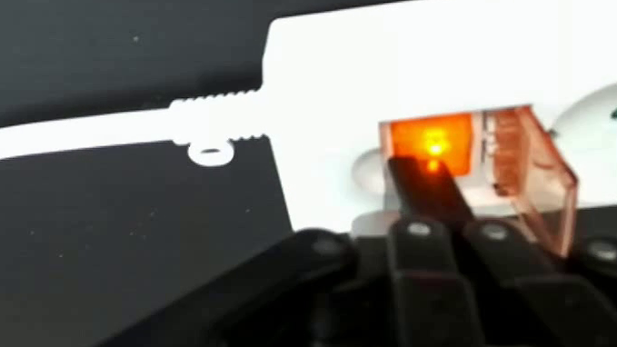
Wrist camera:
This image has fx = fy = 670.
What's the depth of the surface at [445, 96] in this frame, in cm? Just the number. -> 16.0
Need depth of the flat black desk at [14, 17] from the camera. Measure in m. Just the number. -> 0.181
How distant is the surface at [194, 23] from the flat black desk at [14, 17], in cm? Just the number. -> 5.0
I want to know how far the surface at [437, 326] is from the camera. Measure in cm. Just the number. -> 9.4
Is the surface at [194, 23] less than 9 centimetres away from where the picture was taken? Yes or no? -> no
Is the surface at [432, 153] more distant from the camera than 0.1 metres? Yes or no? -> yes
